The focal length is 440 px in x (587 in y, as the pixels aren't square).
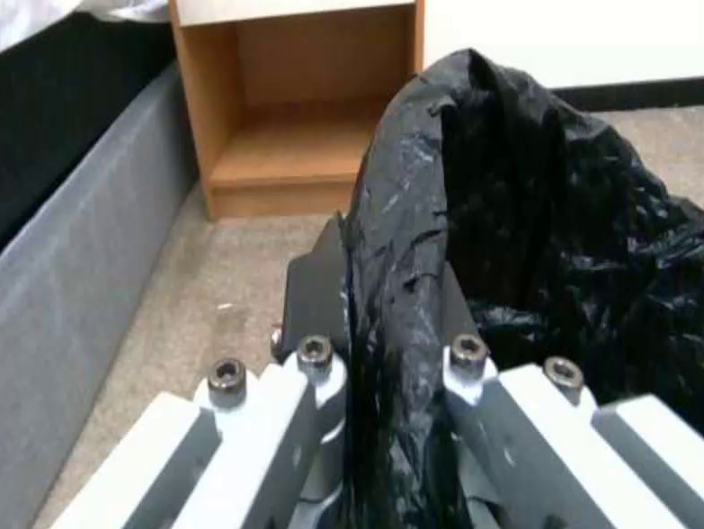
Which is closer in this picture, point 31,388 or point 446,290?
point 446,290

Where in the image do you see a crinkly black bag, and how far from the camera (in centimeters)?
(574, 225), 21.3 centimeters

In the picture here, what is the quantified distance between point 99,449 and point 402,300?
21.16 inches

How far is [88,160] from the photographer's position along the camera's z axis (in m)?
0.591

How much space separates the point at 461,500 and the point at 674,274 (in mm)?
176

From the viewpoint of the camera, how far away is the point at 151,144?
2.393 feet

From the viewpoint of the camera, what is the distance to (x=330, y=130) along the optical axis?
909mm

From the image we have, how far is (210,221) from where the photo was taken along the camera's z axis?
0.834 m

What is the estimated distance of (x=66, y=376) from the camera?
49.7 centimetres

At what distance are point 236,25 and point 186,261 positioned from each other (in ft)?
1.505

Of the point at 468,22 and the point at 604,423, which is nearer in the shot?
the point at 604,423

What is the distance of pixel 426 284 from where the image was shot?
0.105 metres

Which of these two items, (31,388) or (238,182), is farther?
(238,182)

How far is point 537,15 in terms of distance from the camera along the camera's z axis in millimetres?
963

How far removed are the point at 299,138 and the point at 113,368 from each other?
1.587ft

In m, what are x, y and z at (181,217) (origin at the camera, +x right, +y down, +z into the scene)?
(-0.340, -0.071, 0.847)

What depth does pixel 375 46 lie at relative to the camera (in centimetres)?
98.5

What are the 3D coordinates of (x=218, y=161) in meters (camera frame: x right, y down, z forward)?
(-0.263, -0.153, 0.846)
